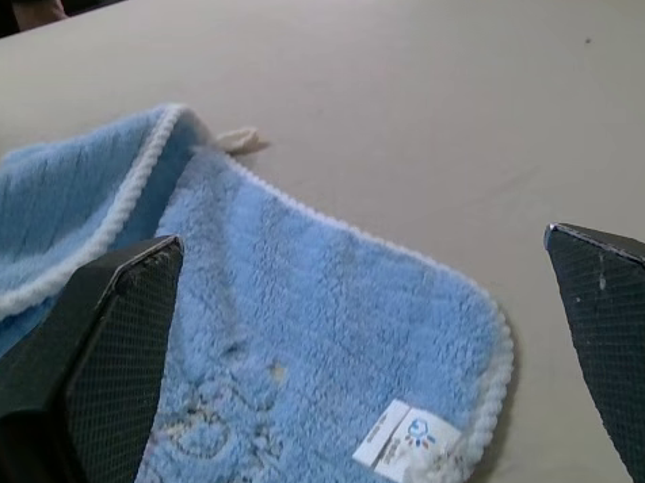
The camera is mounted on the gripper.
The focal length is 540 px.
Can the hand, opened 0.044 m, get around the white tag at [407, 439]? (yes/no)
Yes

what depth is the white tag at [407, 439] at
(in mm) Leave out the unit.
153

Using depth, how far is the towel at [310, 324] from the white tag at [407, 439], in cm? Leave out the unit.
5.8

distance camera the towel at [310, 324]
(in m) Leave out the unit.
0.197

